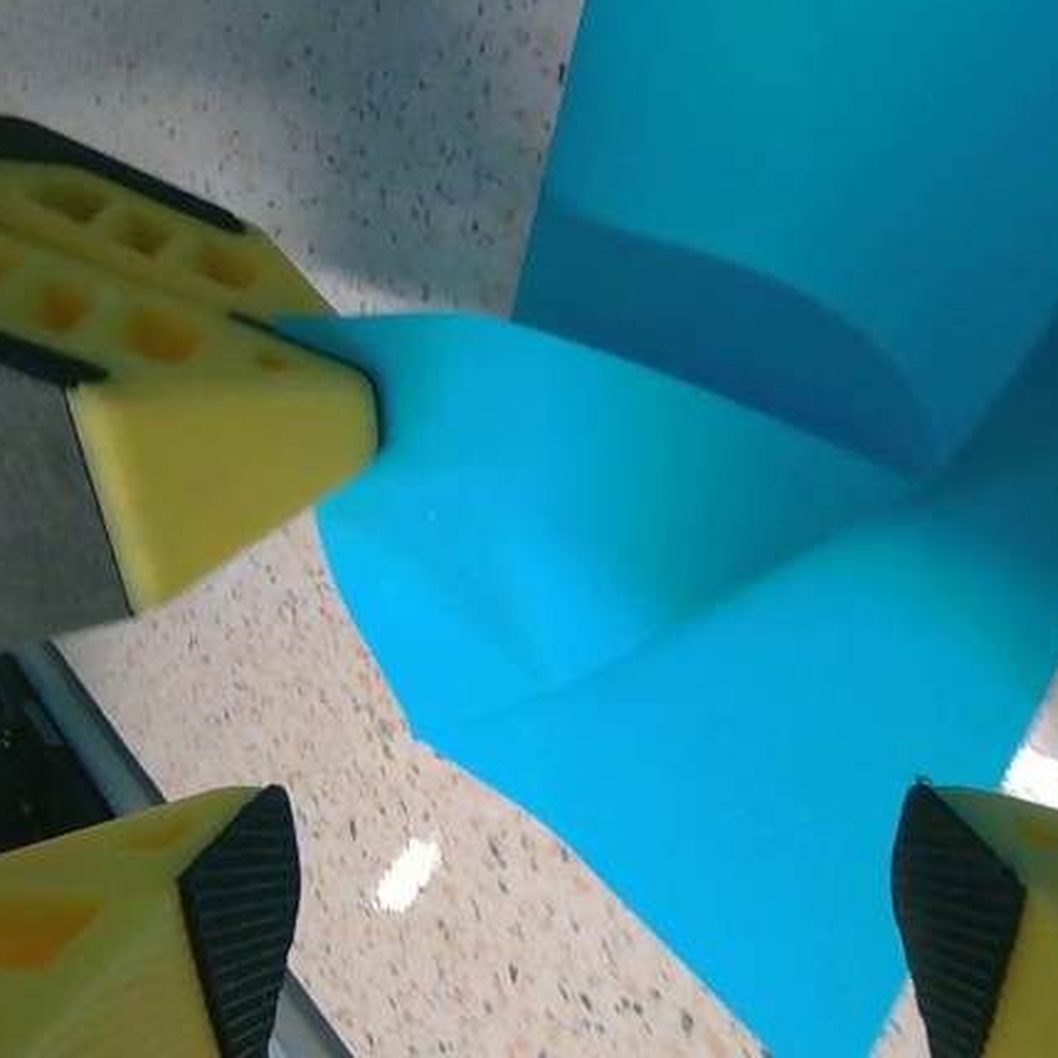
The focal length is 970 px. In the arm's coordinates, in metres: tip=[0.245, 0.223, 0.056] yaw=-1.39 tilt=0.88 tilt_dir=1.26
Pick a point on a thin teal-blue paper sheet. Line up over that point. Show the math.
Thin teal-blue paper sheet: pixel (694, 600)
Going straight down, the gripper lands at: (866, 715)
Error right in the picture: about -0.024 m
Error up in the picture: about 0.013 m
Picture right, in the arm's axes = (cos(yaw), sin(yaw)) = (cos(-1.39), sin(-1.39)) = (0.180, -0.984)
Picture up, in the arm's axes = (-sin(yaw), cos(yaw)) = (0.984, 0.180)
Move = error right * picture right + error up * picture up = -0.024 * (0.180, -0.984) + 0.013 * (0.984, 0.180) = (0.008, 0.026) m
Goal = tip + move = (0.245, 0.223) + (0.008, 0.026) = (0.253, 0.249) m
Distance to move = sqrt(0.008^2 + 0.026^2) = 0.027 m
Lined up before moving (within 0.02 m)? 0.027 >= 0.02, so no
